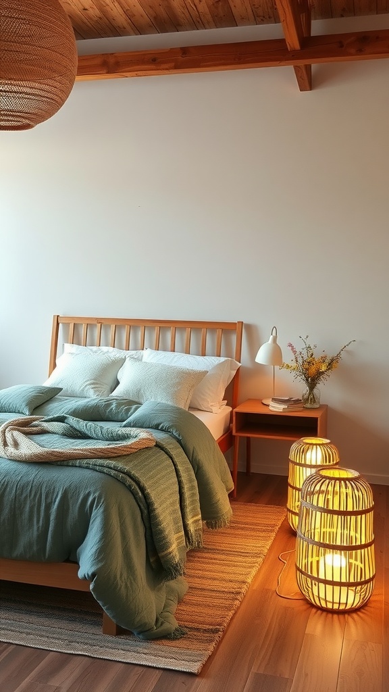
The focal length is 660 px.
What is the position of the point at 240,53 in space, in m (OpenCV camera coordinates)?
(0.28, -1.76, 3.98)

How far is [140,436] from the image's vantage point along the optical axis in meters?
2.82

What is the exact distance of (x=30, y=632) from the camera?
233 centimetres

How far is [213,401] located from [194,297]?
812mm

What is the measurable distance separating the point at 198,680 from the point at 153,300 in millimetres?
2921

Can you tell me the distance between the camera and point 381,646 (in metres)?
2.29

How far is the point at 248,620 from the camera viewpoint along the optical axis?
249 centimetres

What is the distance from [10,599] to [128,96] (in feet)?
11.3

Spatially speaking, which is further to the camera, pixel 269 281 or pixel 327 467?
pixel 269 281

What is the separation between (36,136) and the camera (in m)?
4.82

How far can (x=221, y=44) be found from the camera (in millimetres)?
4027

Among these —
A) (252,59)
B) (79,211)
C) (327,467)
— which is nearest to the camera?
(327,467)

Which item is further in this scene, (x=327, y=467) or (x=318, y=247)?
(x=318, y=247)

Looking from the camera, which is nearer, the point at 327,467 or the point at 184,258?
the point at 327,467

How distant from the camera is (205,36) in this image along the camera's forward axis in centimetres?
442

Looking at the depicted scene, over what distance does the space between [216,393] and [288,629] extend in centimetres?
189

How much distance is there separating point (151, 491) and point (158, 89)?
3.10 metres

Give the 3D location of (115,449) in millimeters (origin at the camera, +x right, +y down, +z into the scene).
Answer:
(-318, 416, 2648)

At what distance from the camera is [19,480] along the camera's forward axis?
98.3 inches

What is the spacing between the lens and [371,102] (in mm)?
4160

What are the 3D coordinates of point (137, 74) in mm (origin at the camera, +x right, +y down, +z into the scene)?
(-365, -1733, 4219)

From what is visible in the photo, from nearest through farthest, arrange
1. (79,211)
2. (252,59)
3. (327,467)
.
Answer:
(327,467) < (252,59) < (79,211)

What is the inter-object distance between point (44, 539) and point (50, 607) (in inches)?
12.9
